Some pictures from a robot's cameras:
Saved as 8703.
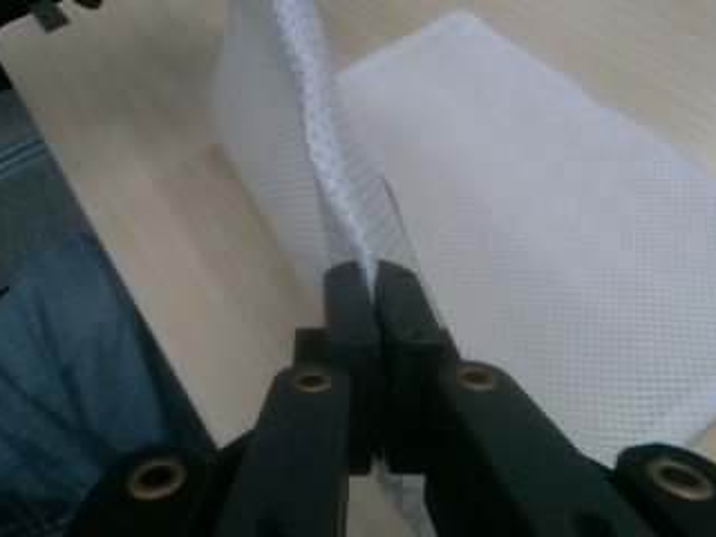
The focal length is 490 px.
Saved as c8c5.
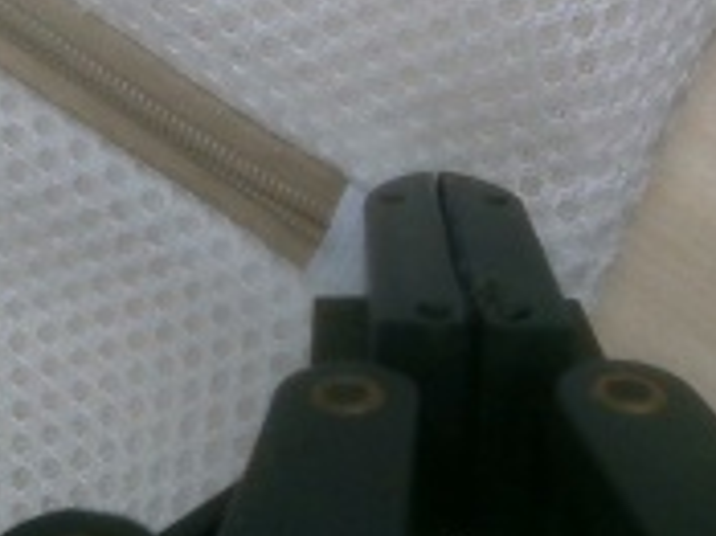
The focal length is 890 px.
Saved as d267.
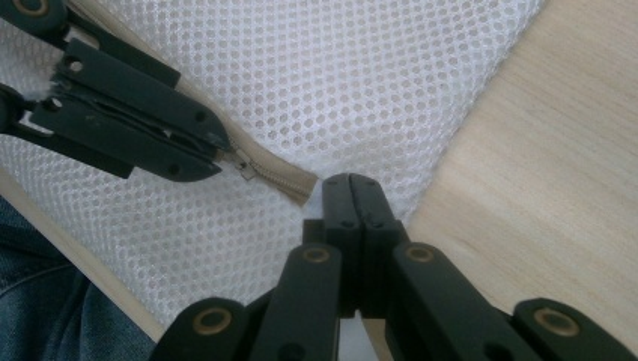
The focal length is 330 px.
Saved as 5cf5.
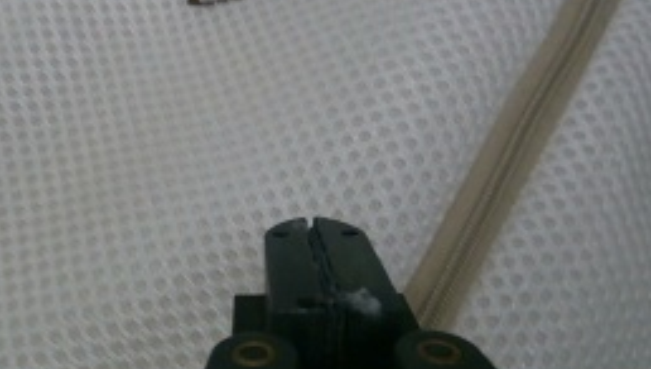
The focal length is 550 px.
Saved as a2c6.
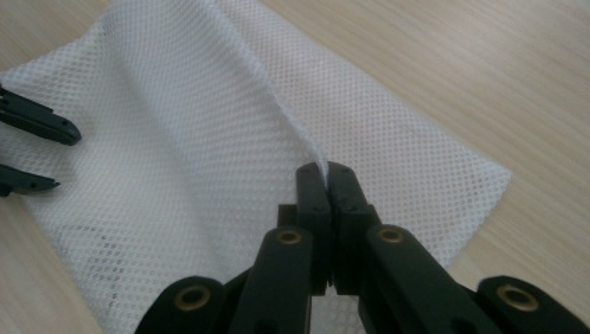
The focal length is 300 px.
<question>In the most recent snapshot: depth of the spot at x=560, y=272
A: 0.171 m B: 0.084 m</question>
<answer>A</answer>
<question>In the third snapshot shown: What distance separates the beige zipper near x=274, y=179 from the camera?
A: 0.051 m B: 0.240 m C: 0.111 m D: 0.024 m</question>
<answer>C</answer>
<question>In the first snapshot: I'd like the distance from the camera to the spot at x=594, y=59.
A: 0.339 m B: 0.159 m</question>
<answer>A</answer>
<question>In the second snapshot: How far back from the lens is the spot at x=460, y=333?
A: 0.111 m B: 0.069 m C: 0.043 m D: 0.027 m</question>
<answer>B</answer>
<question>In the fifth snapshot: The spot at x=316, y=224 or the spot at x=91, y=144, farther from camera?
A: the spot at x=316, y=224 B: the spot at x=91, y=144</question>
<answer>B</answer>
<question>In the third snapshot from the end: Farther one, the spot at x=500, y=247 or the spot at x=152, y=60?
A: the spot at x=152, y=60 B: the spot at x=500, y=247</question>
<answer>B</answer>
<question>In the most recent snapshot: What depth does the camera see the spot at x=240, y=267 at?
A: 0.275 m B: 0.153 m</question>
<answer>B</answer>
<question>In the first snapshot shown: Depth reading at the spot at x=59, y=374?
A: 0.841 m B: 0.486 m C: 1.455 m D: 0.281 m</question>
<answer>D</answer>
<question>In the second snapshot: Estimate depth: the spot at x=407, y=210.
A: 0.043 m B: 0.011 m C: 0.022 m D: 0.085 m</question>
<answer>D</answer>
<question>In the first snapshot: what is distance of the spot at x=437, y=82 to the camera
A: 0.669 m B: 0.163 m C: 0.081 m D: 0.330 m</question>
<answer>D</answer>
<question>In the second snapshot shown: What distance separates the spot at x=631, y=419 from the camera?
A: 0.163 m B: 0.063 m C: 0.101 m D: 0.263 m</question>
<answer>B</answer>
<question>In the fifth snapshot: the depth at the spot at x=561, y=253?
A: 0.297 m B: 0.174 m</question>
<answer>B</answer>
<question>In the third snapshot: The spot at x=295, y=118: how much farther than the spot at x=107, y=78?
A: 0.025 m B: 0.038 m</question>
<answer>B</answer>
